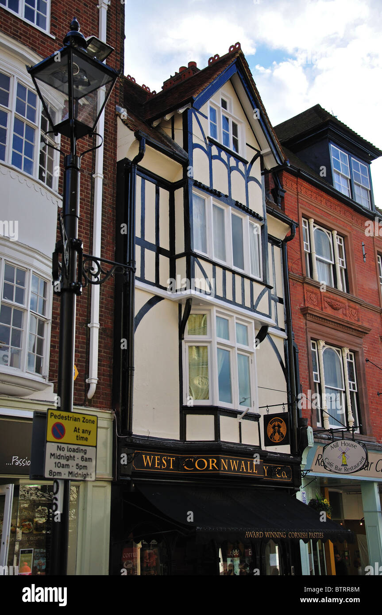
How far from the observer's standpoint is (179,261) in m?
12.9

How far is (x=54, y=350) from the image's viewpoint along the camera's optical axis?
10312 mm

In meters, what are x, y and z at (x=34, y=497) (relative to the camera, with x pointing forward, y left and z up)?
(9.76, 2.44, -2.96)

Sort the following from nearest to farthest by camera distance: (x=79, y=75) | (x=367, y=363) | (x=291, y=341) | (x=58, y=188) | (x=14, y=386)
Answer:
(x=79, y=75) → (x=14, y=386) → (x=58, y=188) → (x=291, y=341) → (x=367, y=363)

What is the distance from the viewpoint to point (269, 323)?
14336 millimetres

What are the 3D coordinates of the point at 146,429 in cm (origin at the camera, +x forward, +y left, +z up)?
(1147, 81, -223)

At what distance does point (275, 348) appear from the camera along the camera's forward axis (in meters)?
15.4

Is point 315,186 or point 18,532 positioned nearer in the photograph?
point 18,532

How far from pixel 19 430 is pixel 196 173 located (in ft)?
22.7

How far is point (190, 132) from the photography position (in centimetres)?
1373

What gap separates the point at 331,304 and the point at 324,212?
10.0ft

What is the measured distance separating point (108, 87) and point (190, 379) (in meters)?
6.98

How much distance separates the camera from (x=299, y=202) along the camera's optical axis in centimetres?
1828

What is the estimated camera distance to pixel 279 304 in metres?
16.1

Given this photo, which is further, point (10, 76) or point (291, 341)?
point (291, 341)

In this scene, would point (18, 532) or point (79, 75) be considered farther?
point (18, 532)

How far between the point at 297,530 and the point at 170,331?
4536mm

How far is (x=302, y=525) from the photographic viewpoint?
41.0 ft

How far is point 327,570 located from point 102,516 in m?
7.95

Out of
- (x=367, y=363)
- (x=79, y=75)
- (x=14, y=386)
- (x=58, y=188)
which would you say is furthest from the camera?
(x=367, y=363)

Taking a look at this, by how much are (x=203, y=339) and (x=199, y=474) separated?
8.77 feet

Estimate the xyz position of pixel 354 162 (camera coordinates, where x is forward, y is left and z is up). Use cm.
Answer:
(2138, -559, 495)

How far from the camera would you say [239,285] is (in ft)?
45.3
